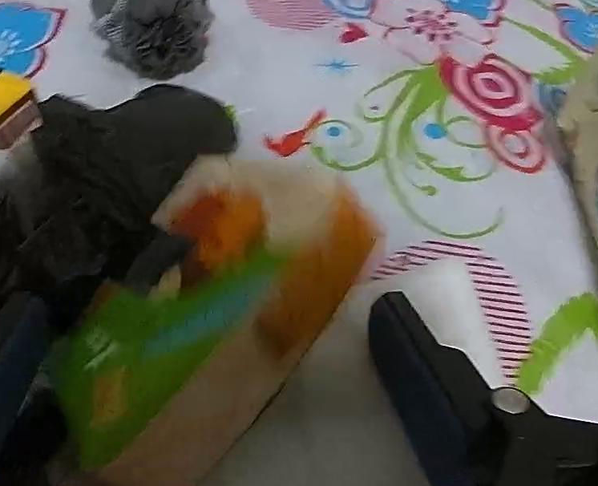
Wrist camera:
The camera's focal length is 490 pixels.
Question: Pixel (499,341) is how far from the camera?
Answer: About 14 centimetres.

Question: Range to pixel (402,139)?
Answer: About 19 centimetres.

Question: Please give distance of pixel (499,341) from pixel (276,101).
Answer: About 13 centimetres.

Question: Is the gap between the camera and pixel (422,456) smaller than 10 centimetres?
Answer: Yes.

Question: Work out how far pixel (276,101) is from the camera's viewpoint.
Answer: About 20 centimetres.

Question: From the camera, how far is pixel (553,439)?
Answer: About 7 centimetres.

Question: what is distance between pixel (521,234) and pixel (402,139)
Answer: About 6 centimetres.

Question: Which is closer to where the photo was taken from, pixel (521,234) or pixel (116,50)?
Answer: Pixel (521,234).

